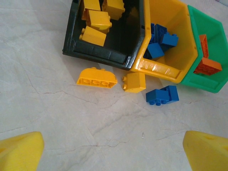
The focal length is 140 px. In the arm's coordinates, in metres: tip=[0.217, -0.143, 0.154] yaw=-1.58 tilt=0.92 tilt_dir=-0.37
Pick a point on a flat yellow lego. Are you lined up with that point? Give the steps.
Flat yellow lego: pixel (97, 77)
Going straight down, the gripper lands at: (74, 141)
Offset right in the picture ≈ 0.020 m
Offset up in the picture ≈ 0.093 m
Picture right, in the arm's axes = (cos(yaw), sin(yaw)) = (cos(-1.58), sin(-1.58)) = (-0.009, -1.000)
Picture up, in the arm's axes = (-sin(yaw), cos(yaw)) = (1.000, -0.009)
Move = offset right × picture right + offset up × picture up = 0.020 × (-0.009, -1.000) + 0.093 × (1.000, -0.009) = (0.093, -0.021) m
Target = tip + move = (0.217, -0.143) + (0.093, -0.021) = (0.310, -0.164) m
Length of the move = √(0.093² + (-0.021)²) = 0.095 m
Lined up (within 0.02 m)? 0.095 ≥ 0.02, so no
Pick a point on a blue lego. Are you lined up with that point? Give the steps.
Blue lego: pixel (163, 94)
Going straight down, the gripper lands at: (74, 141)
Offset right in the picture ≈ 0.151 m
Offset up in the picture ≈ 0.081 m
Picture right, in the arm's axes = (cos(yaw), sin(yaw)) = (cos(-1.58), sin(-1.58)) = (-0.009, -1.000)
Picture up, in the arm's axes = (-sin(yaw), cos(yaw)) = (1.000, -0.009)
Move = offset right × picture right + offset up × picture up = 0.151 × (-0.009, -1.000) + 0.081 × (1.000, -0.009) = (0.080, -0.152) m
Target = tip + move = (0.217, -0.143) + (0.080, -0.152) = (0.297, -0.295) m
Length of the move = √(0.080² + (-0.152)²) = 0.172 m
Lined up (within 0.02 m)? 0.172 ≥ 0.02, so no
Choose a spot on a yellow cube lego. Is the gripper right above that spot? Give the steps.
Yellow cube lego: pixel (134, 82)
Going straight down, the gripper lands at: (74, 141)
Offset right in the picture ≈ 0.094 m
Offset up in the picture ≈ 0.101 m
Picture right, in the arm's axes = (cos(yaw), sin(yaw)) = (cos(-1.58), sin(-1.58)) = (-0.009, -1.000)
Picture up, in the arm's axes = (-sin(yaw), cos(yaw)) = (1.000, -0.009)
Move = offset right × picture right + offset up × picture up = 0.094 × (-0.009, -1.000) + 0.101 × (1.000, -0.009) = (0.100, -0.095) m
Target = tip + move = (0.217, -0.143) + (0.100, -0.095) = (0.317, -0.238) m
Length of the move = √(0.100² + (-0.095)²) = 0.138 m
Lined up (within 0.02 m)? 0.138 ≥ 0.02, so no
